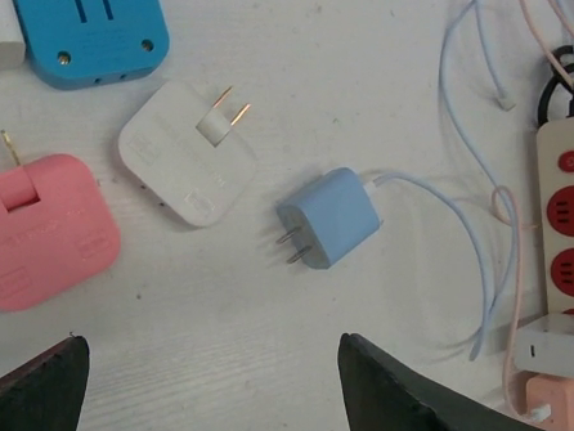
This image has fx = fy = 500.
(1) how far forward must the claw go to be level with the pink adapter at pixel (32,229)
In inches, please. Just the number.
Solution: 3
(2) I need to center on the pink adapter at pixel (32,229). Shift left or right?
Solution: left
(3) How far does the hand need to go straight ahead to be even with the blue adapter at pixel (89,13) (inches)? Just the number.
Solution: 6
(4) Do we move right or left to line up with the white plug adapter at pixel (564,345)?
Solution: right
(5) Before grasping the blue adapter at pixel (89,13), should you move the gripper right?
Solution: No
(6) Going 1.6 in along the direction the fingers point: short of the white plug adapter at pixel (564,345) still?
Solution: Yes
